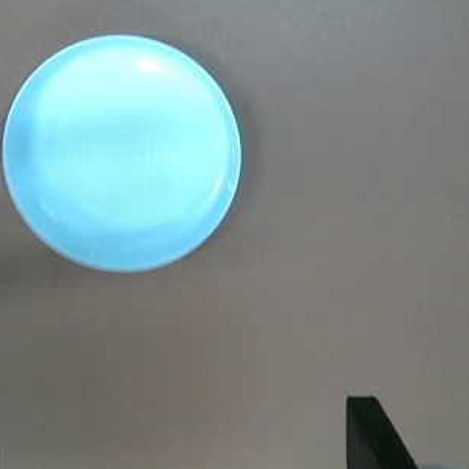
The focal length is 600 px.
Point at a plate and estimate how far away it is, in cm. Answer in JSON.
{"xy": [121, 135], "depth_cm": 47.3}
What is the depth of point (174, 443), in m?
0.536
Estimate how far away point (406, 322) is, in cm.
51.3
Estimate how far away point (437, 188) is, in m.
0.487
